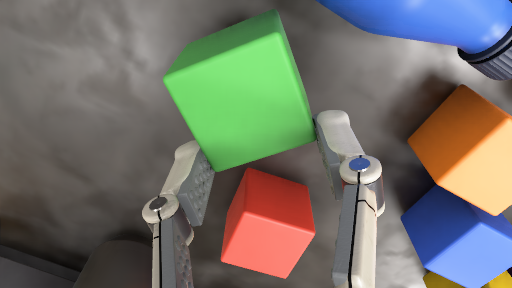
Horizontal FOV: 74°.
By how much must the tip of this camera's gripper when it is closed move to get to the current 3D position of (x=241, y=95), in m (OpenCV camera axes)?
(-0.007, -0.024, -0.011)

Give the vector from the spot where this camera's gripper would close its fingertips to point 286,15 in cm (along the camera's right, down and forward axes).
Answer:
(1.3, -7.2, 4.3)

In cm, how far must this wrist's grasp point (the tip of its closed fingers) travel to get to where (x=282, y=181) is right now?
9.4

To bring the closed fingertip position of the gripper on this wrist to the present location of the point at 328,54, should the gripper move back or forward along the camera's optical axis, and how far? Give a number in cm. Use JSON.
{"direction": "forward", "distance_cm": 5.2}

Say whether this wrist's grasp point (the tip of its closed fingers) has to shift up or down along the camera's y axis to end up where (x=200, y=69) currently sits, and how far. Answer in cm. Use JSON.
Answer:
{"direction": "up", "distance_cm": 3.2}

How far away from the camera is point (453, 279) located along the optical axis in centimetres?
20.8

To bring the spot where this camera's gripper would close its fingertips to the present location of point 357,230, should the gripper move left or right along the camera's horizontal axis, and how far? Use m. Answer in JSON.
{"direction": "right", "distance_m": 0.022}

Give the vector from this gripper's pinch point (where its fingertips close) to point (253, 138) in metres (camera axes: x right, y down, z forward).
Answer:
(-0.003, -0.009, -0.002)

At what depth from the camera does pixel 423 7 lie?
120 mm

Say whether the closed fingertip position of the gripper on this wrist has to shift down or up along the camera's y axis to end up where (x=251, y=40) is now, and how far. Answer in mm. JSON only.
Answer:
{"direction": "up", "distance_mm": 40}

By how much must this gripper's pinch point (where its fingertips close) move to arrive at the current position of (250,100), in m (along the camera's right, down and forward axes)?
(-0.004, -0.022, -0.010)

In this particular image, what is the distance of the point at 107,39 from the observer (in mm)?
181

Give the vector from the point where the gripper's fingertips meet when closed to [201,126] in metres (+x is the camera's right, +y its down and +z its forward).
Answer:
(-0.023, -0.013, -0.004)

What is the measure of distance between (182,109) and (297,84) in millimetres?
42

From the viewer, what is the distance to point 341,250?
7.7 centimetres

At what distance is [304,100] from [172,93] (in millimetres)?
47

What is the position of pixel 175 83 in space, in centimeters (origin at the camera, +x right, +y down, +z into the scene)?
(-2.8, -2.1, 11.7)

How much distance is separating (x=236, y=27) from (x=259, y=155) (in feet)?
0.177

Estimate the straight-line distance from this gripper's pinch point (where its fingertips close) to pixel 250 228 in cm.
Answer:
7.3

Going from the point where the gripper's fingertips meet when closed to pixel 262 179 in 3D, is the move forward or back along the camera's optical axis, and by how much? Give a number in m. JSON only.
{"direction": "forward", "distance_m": 0.085}
